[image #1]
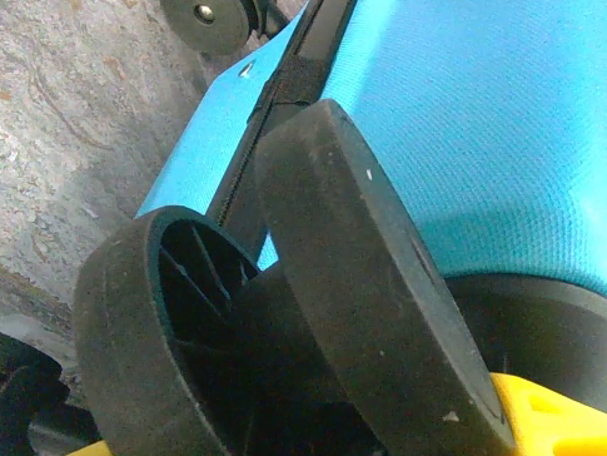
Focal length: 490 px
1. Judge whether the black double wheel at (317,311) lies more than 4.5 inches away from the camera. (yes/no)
no
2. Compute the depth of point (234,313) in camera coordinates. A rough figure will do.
~3 inches
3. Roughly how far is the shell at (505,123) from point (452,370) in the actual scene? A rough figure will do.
~4 inches
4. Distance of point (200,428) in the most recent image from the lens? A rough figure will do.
~2 inches
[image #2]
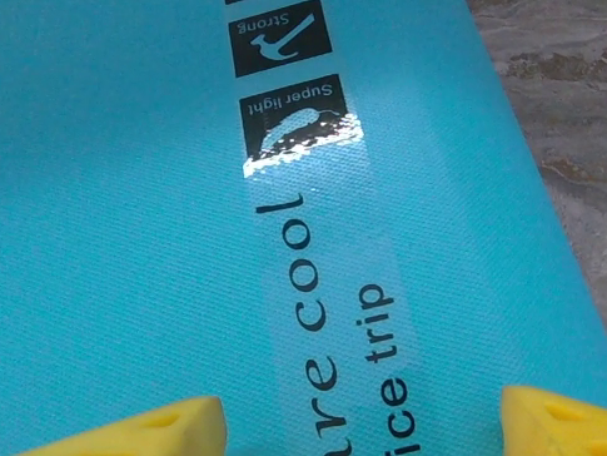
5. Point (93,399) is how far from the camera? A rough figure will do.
~4 inches
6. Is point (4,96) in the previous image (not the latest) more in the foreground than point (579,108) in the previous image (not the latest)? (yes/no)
no
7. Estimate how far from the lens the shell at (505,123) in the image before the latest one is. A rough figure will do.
~5 inches
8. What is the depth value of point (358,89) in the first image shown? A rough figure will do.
~6 inches
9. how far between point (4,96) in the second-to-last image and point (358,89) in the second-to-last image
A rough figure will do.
~7 inches
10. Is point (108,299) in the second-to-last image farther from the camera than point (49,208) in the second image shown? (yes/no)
no
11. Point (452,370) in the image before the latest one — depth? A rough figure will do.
~2 inches
